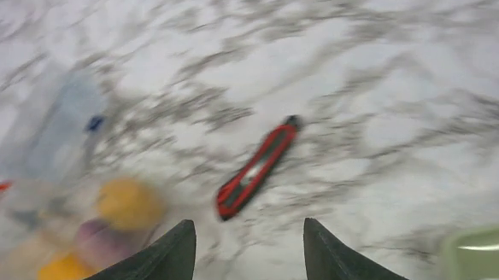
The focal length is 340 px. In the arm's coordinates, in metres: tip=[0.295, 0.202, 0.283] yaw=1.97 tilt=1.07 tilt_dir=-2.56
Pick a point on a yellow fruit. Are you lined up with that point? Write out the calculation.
Yellow fruit: pixel (129, 205)
Where the gripper would land, going straight down: (330, 235)
Offset right in the image ≈ -0.229 m
Offset up in the image ≈ 0.039 m
Image right, in the arm's axes = (cos(yaw), sin(yaw)) = (cos(1.97), sin(1.97)) = (-0.389, 0.921)
Image up, in the arm's axes = (-sin(yaw), cos(yaw)) = (-0.921, -0.389)
Move = offset right × image right + offset up × image up = -0.229 × (-0.389, 0.921) + 0.039 × (-0.921, -0.389) = (0.053, -0.226) m
Target = tip + move = (0.295, 0.202) + (0.053, -0.226) = (0.348, -0.024) m
Length of the move = √(0.053² + (-0.226)²) = 0.232 m
Lined up (within 0.02 m)? 0.232 ≥ 0.02, so no
